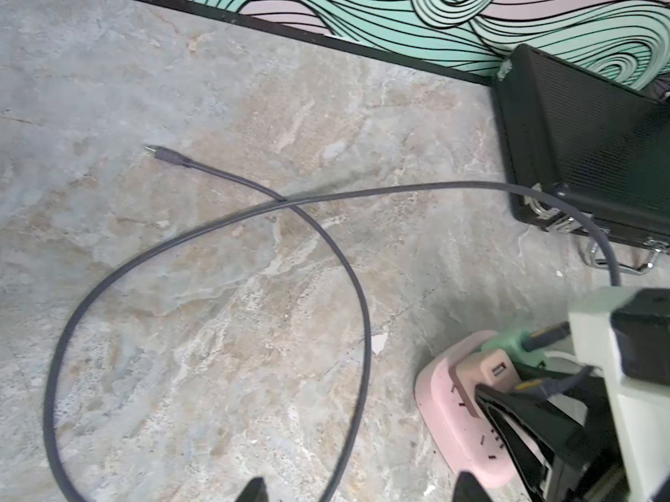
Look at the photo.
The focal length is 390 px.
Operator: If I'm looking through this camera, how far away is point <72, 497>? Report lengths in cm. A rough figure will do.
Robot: It's about 23 cm away.
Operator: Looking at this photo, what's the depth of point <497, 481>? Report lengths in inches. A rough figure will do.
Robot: About 11 in from the camera.
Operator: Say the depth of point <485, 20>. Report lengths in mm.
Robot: I'd say 480 mm.
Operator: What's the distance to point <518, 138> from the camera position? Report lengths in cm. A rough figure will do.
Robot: Maybe 44 cm.
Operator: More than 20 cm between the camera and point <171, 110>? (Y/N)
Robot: Y
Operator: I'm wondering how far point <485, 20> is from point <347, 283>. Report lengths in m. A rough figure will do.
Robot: The distance is about 0.37 m.
